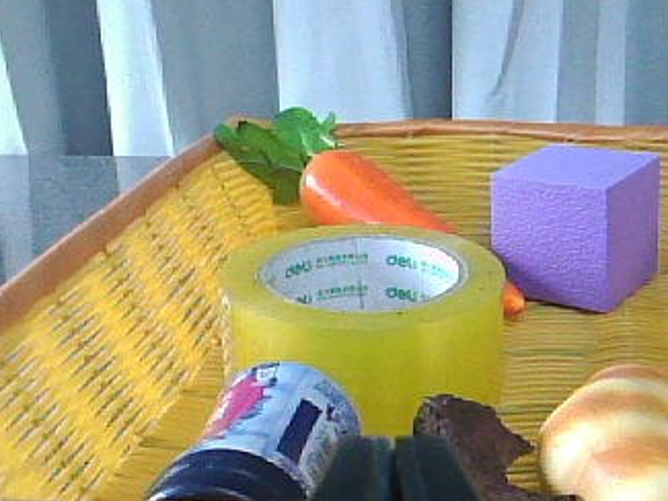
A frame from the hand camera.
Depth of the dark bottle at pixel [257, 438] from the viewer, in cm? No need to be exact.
28

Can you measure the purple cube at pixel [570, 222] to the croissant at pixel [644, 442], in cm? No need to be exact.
18

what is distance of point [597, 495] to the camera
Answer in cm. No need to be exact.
28

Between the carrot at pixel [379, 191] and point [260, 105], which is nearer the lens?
carrot at pixel [379, 191]

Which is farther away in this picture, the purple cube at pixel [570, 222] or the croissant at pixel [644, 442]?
purple cube

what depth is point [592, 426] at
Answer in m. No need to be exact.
0.30

